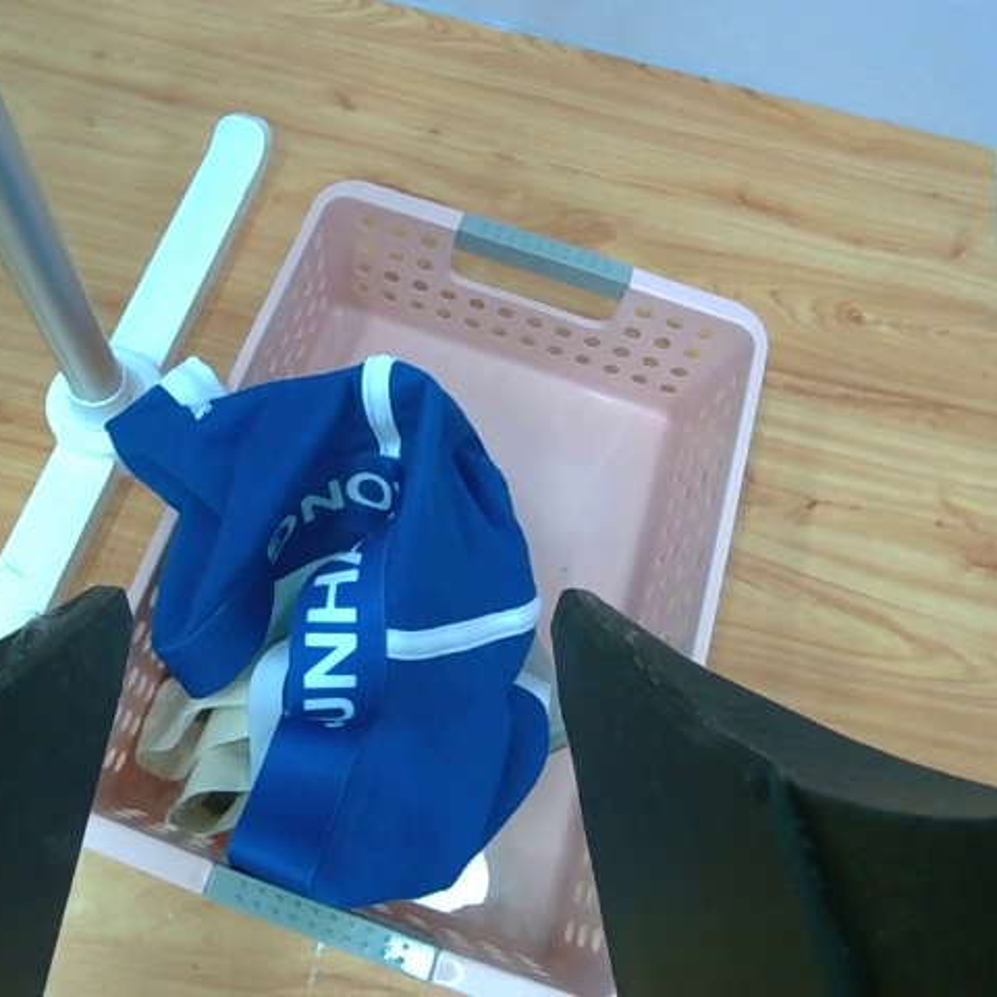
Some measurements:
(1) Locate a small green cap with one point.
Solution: not in this picture
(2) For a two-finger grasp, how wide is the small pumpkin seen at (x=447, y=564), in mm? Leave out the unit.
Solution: can't see any small pumpkin
